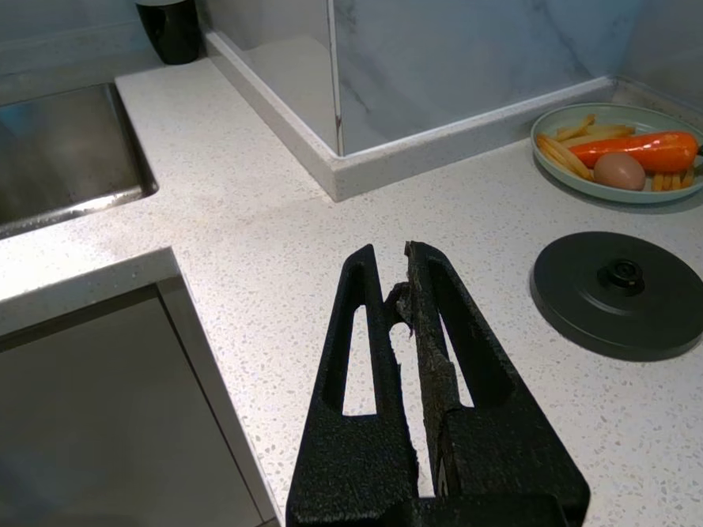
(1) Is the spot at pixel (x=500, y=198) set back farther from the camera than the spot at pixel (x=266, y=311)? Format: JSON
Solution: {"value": true}
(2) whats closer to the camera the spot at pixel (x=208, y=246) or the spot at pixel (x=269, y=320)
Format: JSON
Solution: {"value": "spot at pixel (x=269, y=320)"}
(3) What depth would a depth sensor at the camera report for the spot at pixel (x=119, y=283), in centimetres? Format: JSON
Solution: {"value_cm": 51.5}
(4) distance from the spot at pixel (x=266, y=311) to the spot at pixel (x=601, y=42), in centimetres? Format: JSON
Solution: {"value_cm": 52.7}
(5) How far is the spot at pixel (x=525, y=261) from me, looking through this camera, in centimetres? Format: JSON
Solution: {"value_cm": 47.5}
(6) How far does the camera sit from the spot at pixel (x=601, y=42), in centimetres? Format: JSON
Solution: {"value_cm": 62.4}
